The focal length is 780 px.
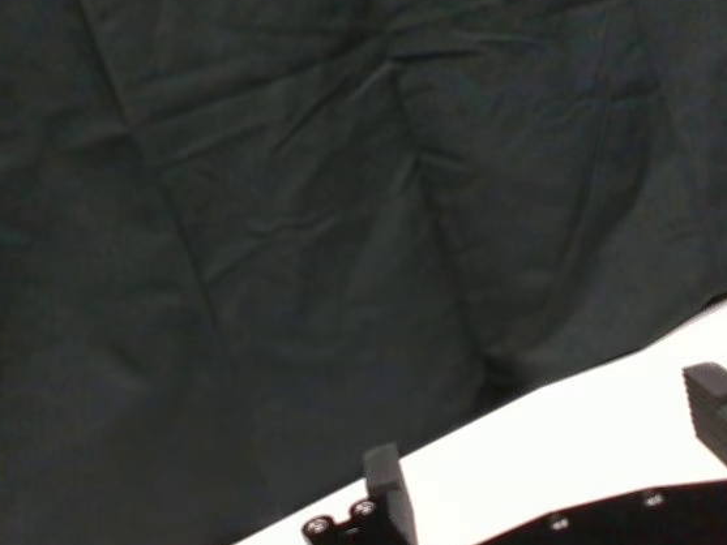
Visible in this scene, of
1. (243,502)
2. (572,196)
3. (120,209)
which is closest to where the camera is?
(120,209)

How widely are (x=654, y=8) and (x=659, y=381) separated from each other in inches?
9.91

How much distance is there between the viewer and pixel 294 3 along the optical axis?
466mm

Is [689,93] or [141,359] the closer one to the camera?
[141,359]

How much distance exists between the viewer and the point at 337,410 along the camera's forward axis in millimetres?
513

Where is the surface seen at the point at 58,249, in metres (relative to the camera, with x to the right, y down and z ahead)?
(-0.165, -0.012, 0.427)

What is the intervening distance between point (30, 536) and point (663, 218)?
461 mm

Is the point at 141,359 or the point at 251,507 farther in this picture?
the point at 251,507

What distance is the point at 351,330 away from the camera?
509 millimetres

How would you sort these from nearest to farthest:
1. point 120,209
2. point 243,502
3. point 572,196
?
point 120,209 < point 243,502 < point 572,196

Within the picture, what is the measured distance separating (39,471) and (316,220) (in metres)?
0.214

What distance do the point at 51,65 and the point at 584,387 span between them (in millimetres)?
389

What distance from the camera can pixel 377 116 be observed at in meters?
0.504

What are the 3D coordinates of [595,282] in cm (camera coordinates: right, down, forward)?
(16.5, 0.7, 56.0)

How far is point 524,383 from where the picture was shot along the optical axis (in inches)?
22.53

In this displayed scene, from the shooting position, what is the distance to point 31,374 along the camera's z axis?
43.2cm

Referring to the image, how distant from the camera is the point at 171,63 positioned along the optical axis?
1.424 ft

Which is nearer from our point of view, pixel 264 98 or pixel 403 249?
pixel 264 98

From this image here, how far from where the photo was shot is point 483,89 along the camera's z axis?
51.9 centimetres

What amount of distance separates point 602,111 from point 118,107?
317 mm

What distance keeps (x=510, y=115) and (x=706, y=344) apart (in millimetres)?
206

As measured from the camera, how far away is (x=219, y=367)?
473mm

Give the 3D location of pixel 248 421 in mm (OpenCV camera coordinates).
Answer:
(-72, 93, 488)
